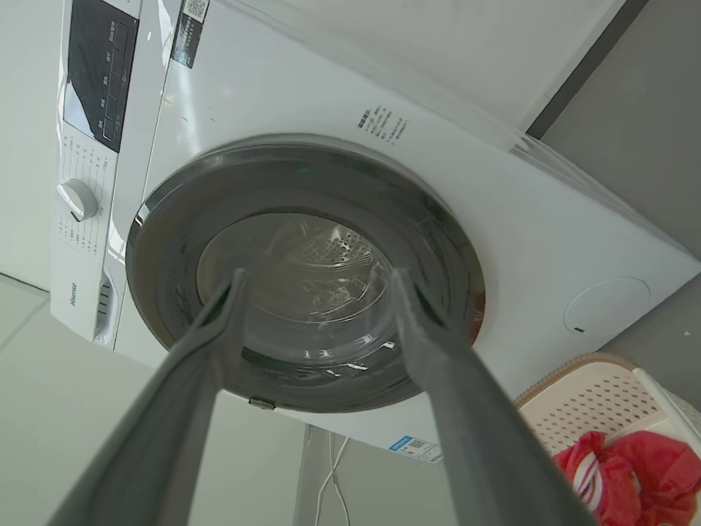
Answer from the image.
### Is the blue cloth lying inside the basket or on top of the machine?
The cloth isn't blue; it is red with some white, and it is inside the basket.

### What's the depth of the door at column 297, row 249 in this frame?
Roughly 542mm from the viewpoint.

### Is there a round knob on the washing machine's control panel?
Yes, there is.

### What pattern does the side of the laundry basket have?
It has rows of small holes.

### Is the spot at column 573, row 296 farther from the camera than the spot at column 6, row 335, or is it the other way around?
The spot at column 6, row 335 is more distant.

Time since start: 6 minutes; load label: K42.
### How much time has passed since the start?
6 minutes have passed since the start.

### Okay, the spot at column 498, row 31 versus the spot at column 30, row 402: which one's closer to the camera?
The spot at column 498, row 31 is in front.

